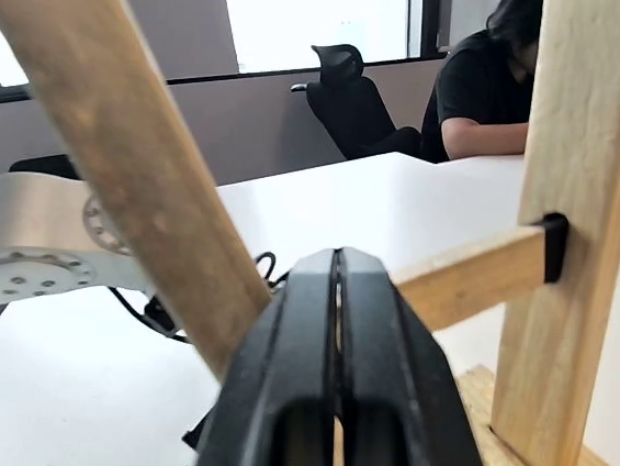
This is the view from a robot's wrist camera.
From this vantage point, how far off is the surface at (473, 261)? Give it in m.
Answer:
The surface at (473, 261) sits about 0.108 metres away.
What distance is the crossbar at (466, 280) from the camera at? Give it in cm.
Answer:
10.9 centimetres.
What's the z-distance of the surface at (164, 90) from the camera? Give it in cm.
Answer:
Roughly 8.2 centimetres.
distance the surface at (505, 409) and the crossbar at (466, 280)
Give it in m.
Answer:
Looks like 0.106 metres.
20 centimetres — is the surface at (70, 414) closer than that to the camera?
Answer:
nope
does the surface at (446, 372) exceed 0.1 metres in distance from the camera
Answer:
nope
